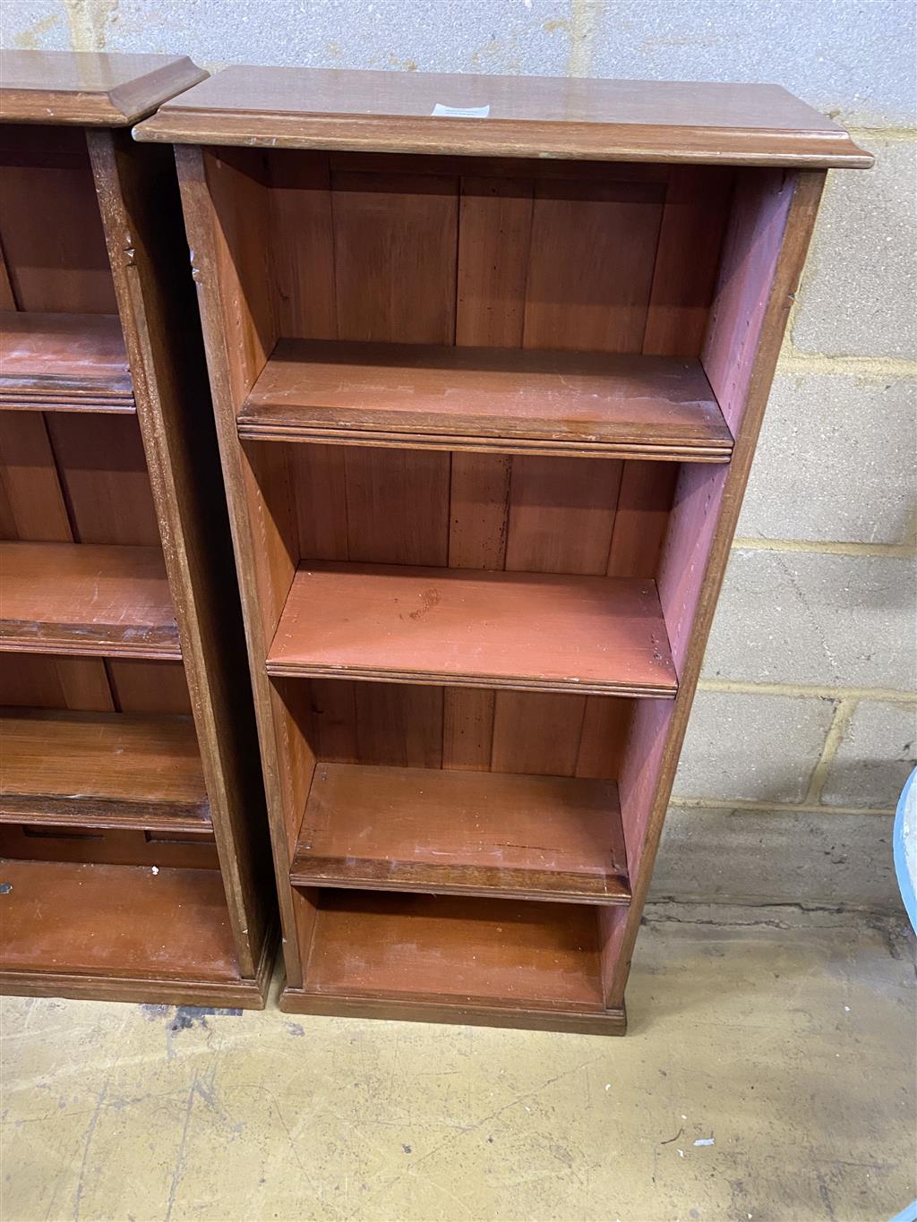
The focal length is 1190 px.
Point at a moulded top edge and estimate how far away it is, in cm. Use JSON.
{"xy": [508, 115], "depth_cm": 110.5}
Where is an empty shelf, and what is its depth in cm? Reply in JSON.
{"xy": [488, 398], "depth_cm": 126.3}
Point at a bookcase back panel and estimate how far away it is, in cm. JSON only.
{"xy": [494, 252], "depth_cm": 133.0}
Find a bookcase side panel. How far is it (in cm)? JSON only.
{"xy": [254, 532], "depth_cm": 130.9}
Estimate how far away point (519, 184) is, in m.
1.292
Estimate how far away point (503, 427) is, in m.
1.211
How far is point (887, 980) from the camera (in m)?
1.837
